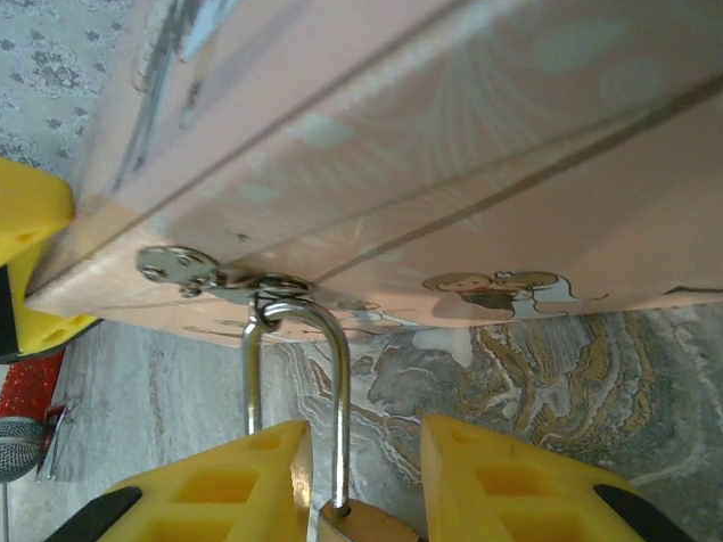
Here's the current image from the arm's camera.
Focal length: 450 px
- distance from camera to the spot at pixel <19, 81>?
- Maybe 498 mm.
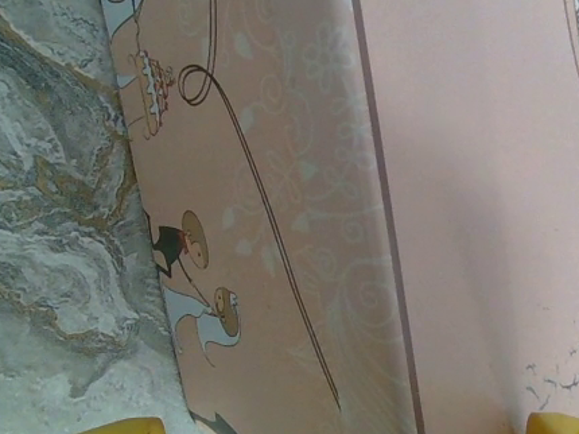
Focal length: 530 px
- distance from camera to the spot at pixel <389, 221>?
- Maybe 76 mm.
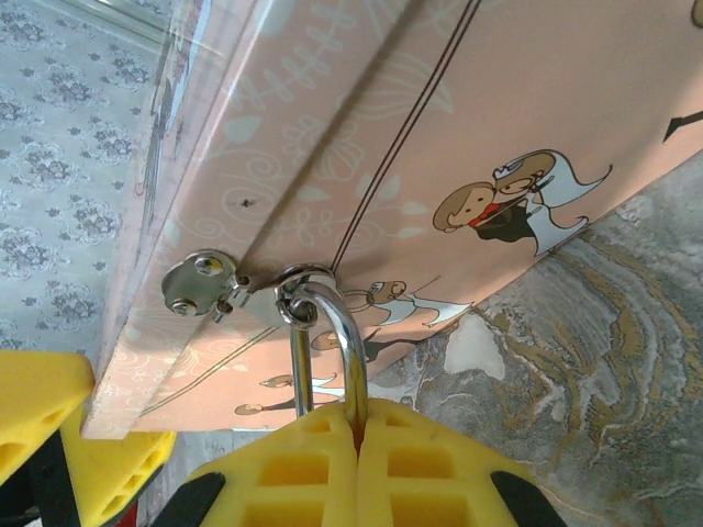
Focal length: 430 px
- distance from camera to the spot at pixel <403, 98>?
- Maybe 63 mm.
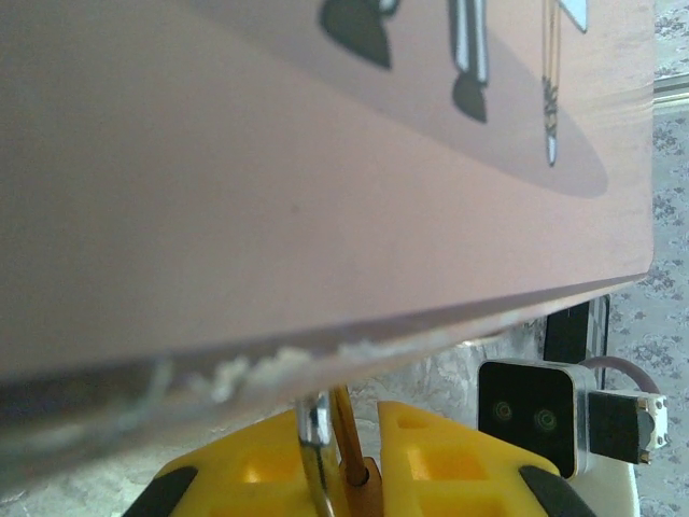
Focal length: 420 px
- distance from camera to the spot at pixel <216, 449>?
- Maybe 67 mm.
